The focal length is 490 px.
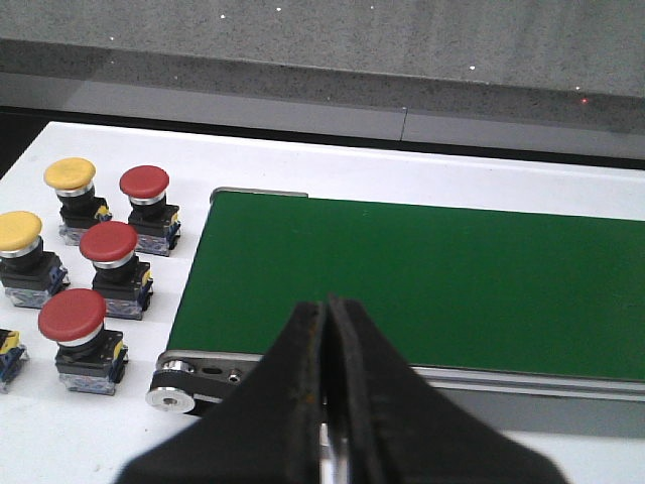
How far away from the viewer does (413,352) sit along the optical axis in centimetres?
30.5

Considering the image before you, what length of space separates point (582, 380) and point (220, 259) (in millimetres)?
245

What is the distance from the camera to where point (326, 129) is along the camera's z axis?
580mm

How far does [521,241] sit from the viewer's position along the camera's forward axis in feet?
1.260

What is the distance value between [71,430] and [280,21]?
482 mm

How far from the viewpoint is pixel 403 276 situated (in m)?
0.350

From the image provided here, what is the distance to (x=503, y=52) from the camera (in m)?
0.577

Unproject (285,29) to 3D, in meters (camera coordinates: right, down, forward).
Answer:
(-0.045, -0.224, 0.586)

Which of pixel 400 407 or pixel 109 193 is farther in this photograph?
pixel 109 193

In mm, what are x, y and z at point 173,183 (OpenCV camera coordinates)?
(-155, -38, 513)

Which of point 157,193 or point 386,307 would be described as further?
point 157,193

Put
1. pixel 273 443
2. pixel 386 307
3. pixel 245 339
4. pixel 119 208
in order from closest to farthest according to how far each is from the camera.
1. pixel 273 443
2. pixel 245 339
3. pixel 386 307
4. pixel 119 208

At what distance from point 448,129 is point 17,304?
45.5cm

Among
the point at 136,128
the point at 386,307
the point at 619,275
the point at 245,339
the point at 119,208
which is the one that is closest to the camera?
the point at 245,339

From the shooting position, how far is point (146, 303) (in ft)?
1.294

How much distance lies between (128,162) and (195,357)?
310mm

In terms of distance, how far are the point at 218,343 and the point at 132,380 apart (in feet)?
0.319

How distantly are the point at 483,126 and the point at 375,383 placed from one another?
1.742ft

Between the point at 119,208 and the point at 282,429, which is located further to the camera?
the point at 119,208

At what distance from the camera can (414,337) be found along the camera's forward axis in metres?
0.313

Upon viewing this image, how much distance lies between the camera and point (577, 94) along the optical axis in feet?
1.705

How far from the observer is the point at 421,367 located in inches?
11.73

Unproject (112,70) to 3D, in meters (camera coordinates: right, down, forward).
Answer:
(-0.228, -0.162, 0.538)
